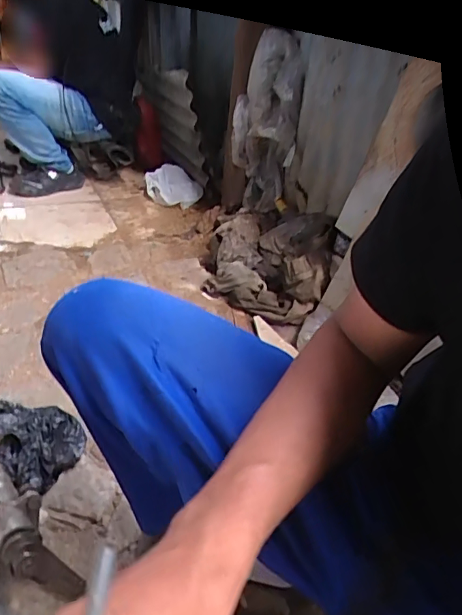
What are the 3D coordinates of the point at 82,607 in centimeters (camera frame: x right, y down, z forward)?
(-6.9, 14.0, 22.7)

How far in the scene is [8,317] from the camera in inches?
44.31

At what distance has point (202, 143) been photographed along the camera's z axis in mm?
1795

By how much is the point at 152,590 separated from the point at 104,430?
0.22 meters

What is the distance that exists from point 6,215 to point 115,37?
989mm

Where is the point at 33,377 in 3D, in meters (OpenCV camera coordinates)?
(-0.391, 0.139, 0.966)

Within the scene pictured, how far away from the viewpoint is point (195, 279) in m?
1.32

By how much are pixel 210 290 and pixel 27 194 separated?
916 mm

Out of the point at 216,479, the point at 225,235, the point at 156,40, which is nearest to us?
the point at 216,479

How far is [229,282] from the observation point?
119.3 cm

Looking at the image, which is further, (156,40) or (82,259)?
(156,40)

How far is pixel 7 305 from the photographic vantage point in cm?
117.0

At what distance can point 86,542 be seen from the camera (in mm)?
697

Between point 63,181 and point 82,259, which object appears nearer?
point 82,259

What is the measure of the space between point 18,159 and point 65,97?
1.779 feet

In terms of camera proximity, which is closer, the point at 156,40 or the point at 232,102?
the point at 232,102

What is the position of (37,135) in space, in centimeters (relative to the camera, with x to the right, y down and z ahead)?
(-68.2, -60.8, 171.5)

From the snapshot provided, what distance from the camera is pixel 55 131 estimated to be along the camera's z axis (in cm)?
179.8

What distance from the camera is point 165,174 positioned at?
1867 millimetres

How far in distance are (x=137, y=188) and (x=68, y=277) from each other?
76.9 centimetres

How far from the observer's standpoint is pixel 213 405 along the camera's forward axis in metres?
0.40

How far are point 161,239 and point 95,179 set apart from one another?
538 mm

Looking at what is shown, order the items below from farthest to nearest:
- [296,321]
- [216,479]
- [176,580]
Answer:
1. [296,321]
2. [216,479]
3. [176,580]
